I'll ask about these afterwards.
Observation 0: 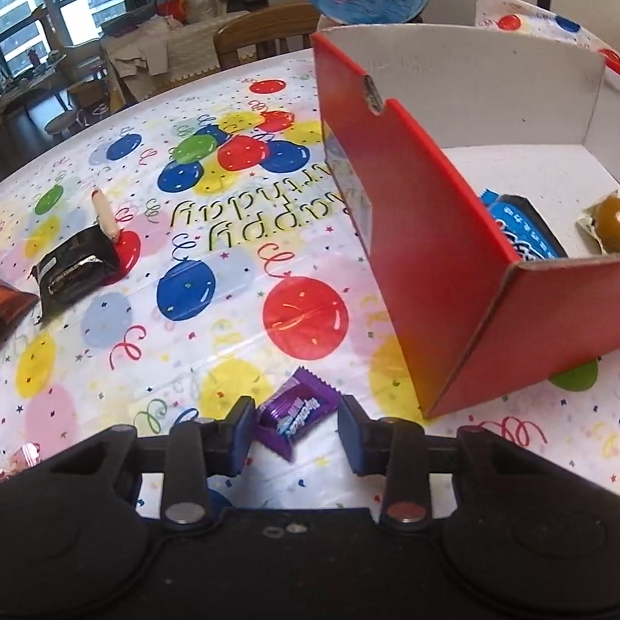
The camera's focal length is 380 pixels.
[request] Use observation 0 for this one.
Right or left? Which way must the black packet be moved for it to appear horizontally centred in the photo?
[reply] Right
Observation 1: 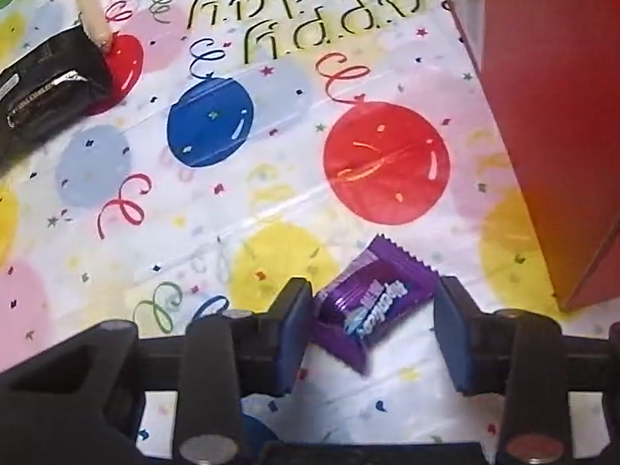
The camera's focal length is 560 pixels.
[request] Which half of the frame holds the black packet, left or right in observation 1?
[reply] Left
